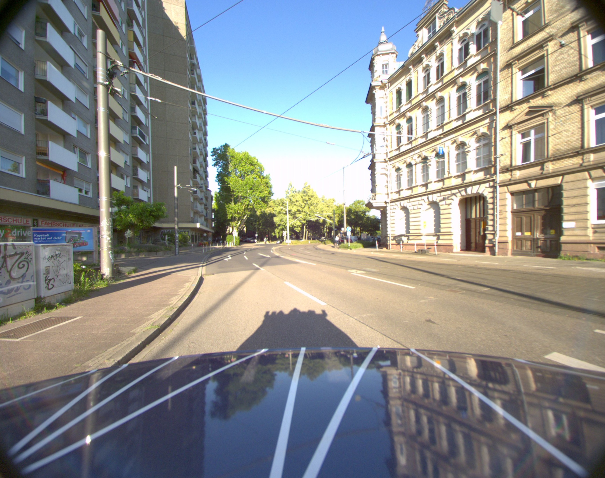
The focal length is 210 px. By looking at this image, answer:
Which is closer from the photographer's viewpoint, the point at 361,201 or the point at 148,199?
the point at 148,199

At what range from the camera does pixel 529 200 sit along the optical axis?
13643 millimetres

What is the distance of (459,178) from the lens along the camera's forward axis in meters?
15.7

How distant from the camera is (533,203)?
39.7 feet

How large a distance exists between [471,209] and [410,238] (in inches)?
193

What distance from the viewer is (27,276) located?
4.18 m

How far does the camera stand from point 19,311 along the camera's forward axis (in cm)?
401

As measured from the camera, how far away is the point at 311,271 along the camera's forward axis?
33.7 feet

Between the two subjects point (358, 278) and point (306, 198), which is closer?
point (358, 278)

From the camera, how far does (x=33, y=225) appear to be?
14167 mm

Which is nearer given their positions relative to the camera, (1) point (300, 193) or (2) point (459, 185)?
(2) point (459, 185)

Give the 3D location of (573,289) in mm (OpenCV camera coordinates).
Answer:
(7639, 1366, 6009)

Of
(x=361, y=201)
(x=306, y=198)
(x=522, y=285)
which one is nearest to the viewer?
(x=522, y=285)

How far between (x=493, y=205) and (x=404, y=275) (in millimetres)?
10314

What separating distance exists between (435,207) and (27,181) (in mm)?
29045

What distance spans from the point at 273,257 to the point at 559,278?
15.6 meters

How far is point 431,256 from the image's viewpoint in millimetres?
15936

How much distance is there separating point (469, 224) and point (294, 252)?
1539 cm

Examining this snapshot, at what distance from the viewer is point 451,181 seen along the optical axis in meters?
16.1

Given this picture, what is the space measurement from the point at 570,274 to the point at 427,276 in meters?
5.33

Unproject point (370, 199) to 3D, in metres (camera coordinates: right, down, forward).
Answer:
(7.06, -4.44, 22.63)

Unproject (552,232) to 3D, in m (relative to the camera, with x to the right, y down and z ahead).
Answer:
(13.48, -0.49, 11.53)

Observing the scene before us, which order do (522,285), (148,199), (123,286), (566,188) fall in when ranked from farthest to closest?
(148,199)
(566,188)
(123,286)
(522,285)
